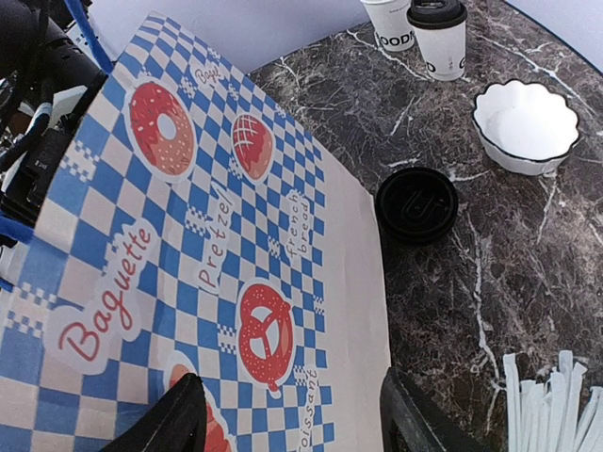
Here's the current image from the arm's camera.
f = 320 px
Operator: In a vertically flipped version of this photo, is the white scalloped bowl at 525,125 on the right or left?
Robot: right
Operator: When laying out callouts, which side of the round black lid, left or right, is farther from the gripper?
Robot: right
